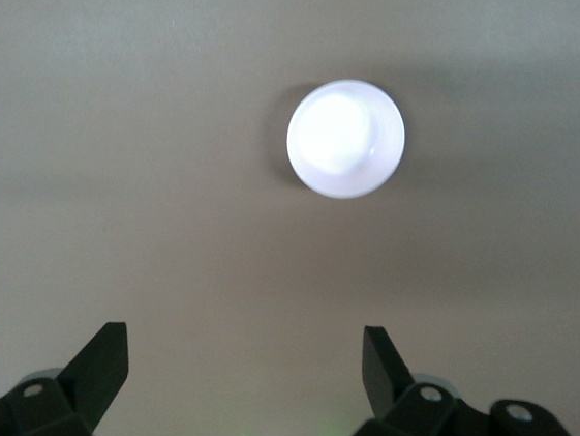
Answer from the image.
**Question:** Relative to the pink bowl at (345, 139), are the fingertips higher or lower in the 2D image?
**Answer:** lower

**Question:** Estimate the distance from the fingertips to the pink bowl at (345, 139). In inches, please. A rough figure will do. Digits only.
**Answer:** 12

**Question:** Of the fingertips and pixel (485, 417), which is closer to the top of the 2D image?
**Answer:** the fingertips

